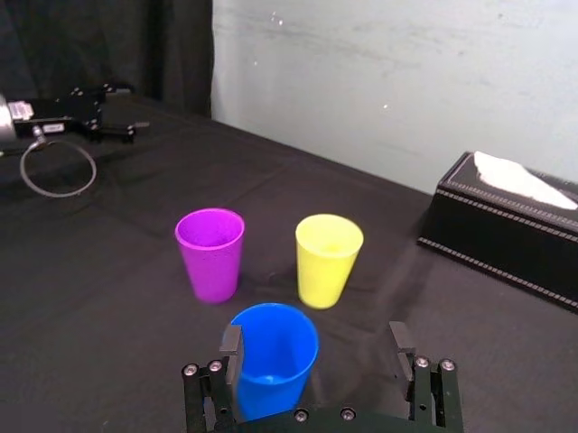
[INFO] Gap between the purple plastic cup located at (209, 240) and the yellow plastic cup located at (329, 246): 49 mm
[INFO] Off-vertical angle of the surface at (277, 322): 7°
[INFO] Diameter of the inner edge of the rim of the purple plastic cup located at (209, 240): 59 mm
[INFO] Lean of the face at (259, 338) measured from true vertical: 5°
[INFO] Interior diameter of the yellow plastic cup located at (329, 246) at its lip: 58 mm
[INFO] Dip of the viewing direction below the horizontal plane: 34°
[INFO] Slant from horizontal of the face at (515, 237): 89°
